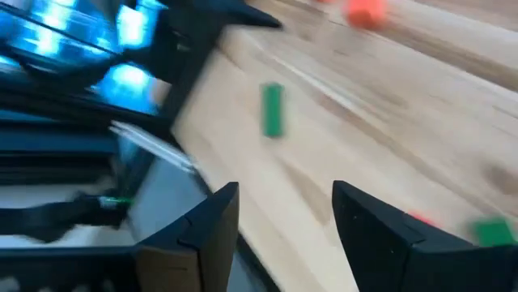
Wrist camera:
Prompt: tcp to the green bar seen at x=272, y=88 along the approach axis, how far
Response: 301 mm

Prompt: How far is the smaller green block seen at x=491, y=229 in front of your fingers, counting only the gripper's forward direction?
Response: 84 mm

Prompt: tell me up or down in the wrist image to point at the smaller green block seen at x=491, y=229
Response: down

Prompt: The smaller green block seen at x=491, y=229 - right of the hand or not? Answer yes or no.
Response: yes

